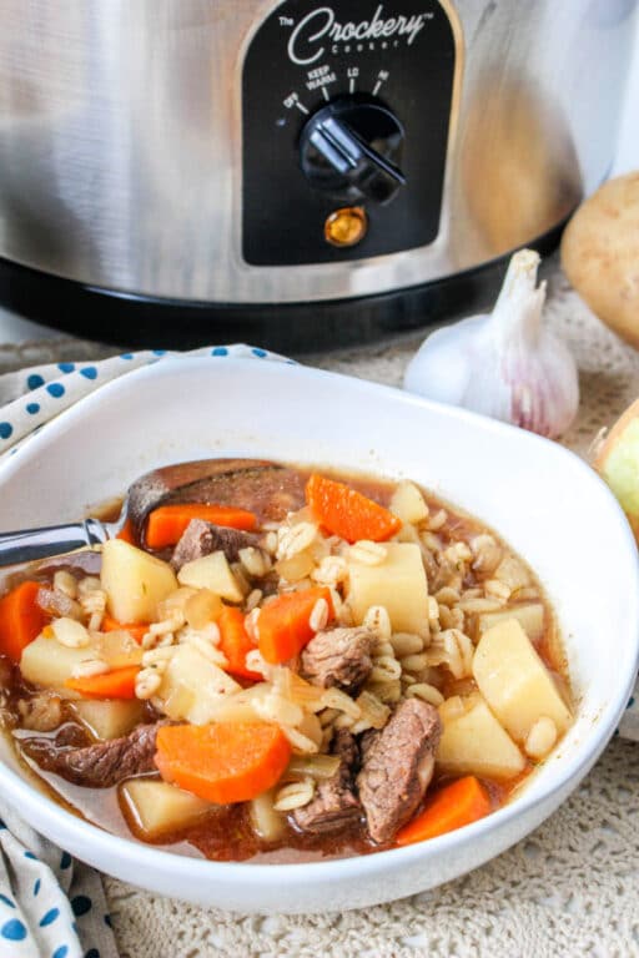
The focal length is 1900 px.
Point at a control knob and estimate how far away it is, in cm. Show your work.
Location: (353, 151)
Edges: (316, 112), (396, 192)
Size in pixels = √((396 − 316)² + (192 − 112)²) = 113 px
Physical size ≈ 3.6 cm
Distance from the camera = focal length × physical size / size in pixels = 1900 × 3.6 / 113 = 60.5 cm
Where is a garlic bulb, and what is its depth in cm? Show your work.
Location: (502, 359)
Edges: (419, 349), (574, 369)
Size in pixels = √((574 − 419)² + (369 − 349)²) = 156 px
Physical size ≈ 5.4 cm
Distance from the camera = focal length × physical size / size in pixels = 1900 × 5.4 / 156 = 65.8 cm
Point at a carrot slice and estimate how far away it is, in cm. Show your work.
Location: (222, 759)
Edges: (155, 757), (287, 760)
Size in pixels = √((287 − 155)² + (760 − 757)²) = 132 px
Physical size ≈ 3.4 cm
Distance from the camera = focal length × physical size / size in pixels = 1900 × 3.4 / 132 = 48.9 cm
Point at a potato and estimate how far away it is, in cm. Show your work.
Location: (517, 681)
Edges: (488, 630), (559, 732)
Size in pixels = √((559 − 488)² + (732 − 630)²) = 124 px
Physical size ≈ 3.4 cm
Distance from the camera = focal length × physical size / size in pixels = 1900 × 3.4 / 124 = 52.1 cm
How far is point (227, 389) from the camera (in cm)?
60.7
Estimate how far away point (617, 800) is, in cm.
54.4
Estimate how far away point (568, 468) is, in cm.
56.9
